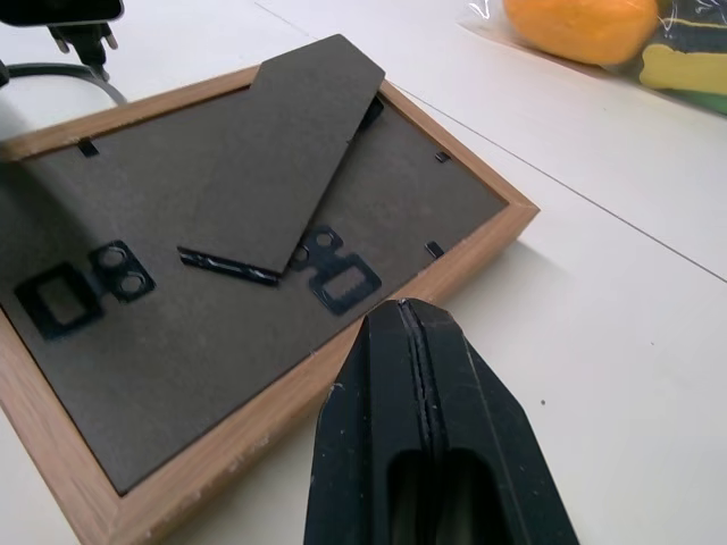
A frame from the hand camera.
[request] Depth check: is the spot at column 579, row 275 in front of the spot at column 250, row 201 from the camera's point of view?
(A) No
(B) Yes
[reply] (A)
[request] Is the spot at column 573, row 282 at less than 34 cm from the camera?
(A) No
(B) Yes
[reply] (B)
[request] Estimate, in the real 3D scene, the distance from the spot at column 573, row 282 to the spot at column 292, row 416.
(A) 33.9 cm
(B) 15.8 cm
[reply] (B)
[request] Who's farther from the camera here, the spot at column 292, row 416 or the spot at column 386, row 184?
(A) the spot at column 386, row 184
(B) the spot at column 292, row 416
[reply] (A)
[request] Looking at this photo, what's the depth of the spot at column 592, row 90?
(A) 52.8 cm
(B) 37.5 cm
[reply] (B)
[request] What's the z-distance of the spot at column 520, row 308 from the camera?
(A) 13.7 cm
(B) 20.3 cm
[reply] (B)
